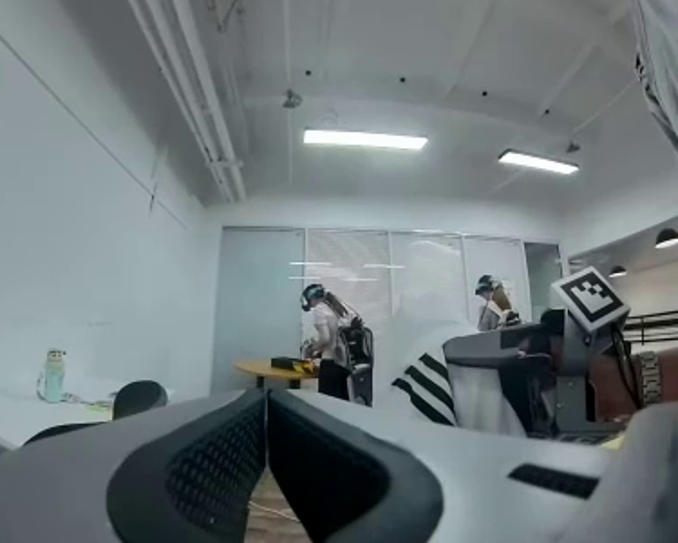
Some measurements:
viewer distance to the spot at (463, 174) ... 411 centimetres
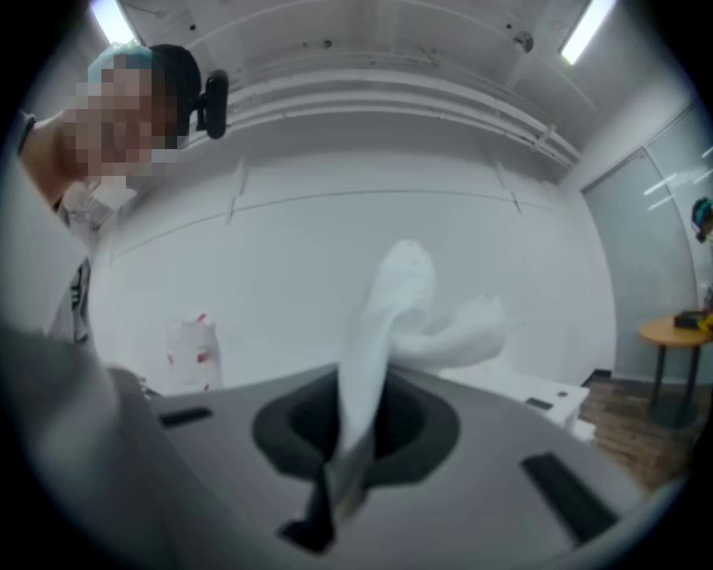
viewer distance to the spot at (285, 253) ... 101 centimetres
